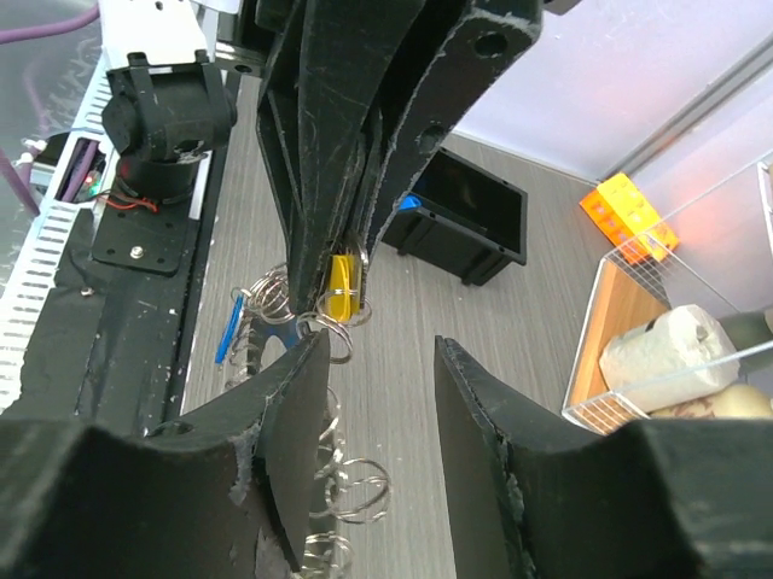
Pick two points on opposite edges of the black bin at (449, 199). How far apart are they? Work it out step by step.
Physical size: about 13.1 cm
Edge pixels: (444, 269), (494, 176)
Size in pixels = sqrt((494 - 444)^2 + (269 - 176)^2) = 106 px
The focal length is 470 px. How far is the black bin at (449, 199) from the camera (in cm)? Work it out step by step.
Distance = focal length * physical size / size in pixels = 470 * 13.1 / 106 = 58.1 cm
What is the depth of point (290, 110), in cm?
15.9
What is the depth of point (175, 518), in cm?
5.1
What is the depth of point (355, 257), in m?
0.15
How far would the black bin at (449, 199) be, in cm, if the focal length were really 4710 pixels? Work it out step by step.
Distance = focal length * physical size / size in pixels = 4710 * 13.1 / 106 = 582.1 cm
